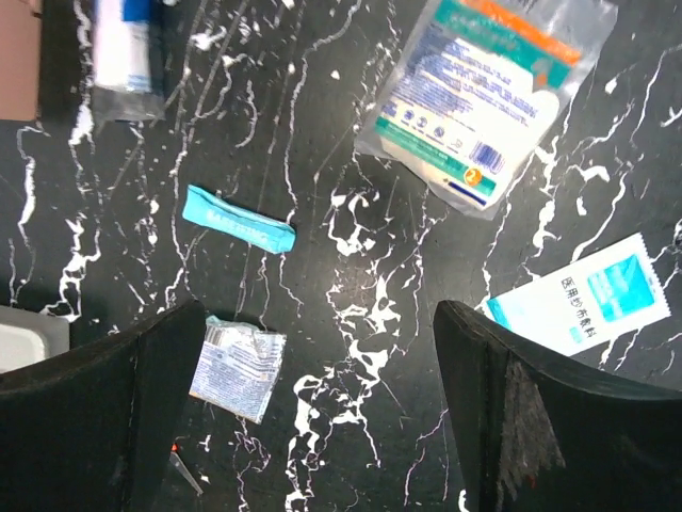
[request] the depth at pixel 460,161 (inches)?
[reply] I'd estimate 9.4 in.
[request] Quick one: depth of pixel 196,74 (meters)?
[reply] The camera is 0.256 m from pixel 196,74.
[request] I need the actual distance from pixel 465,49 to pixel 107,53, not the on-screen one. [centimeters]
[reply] Around 20.0 cm, point to point.
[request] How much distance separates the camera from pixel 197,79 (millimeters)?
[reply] Approximately 257 mm.
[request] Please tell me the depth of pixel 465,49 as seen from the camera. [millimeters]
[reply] Depth: 231 mm.
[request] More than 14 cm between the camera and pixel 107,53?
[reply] Yes
